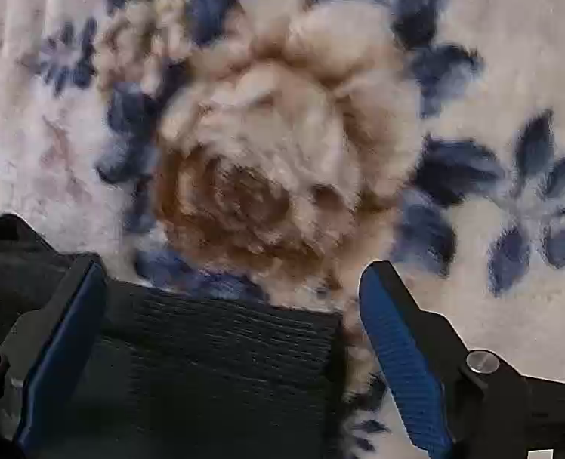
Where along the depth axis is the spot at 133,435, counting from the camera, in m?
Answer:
0.125 meters.
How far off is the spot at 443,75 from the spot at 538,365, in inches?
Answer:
3.3 inches.
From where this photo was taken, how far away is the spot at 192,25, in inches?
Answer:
5.3 inches.
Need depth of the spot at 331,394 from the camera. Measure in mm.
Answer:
127 millimeters.
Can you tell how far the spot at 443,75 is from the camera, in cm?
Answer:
11.7 centimeters.
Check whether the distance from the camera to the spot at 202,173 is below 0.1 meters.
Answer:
No.
